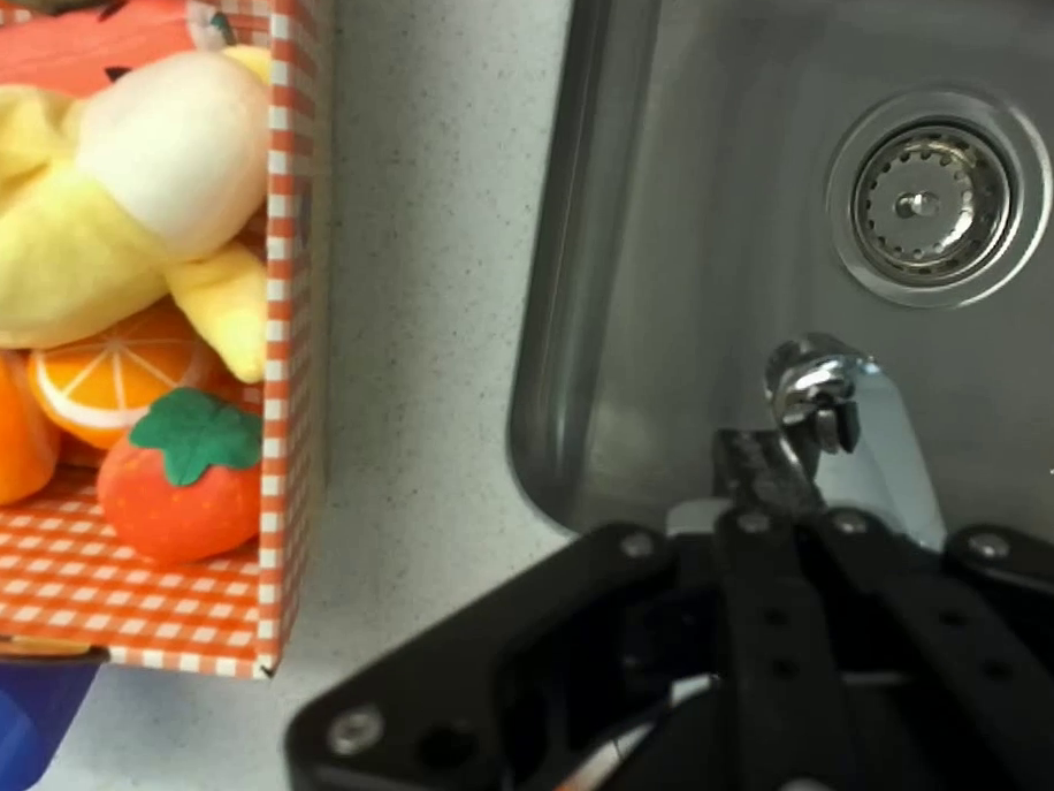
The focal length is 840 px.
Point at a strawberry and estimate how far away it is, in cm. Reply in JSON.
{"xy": [182, 470], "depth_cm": 25.1}
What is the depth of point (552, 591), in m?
0.11
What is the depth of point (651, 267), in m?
0.45
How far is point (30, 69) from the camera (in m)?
0.25
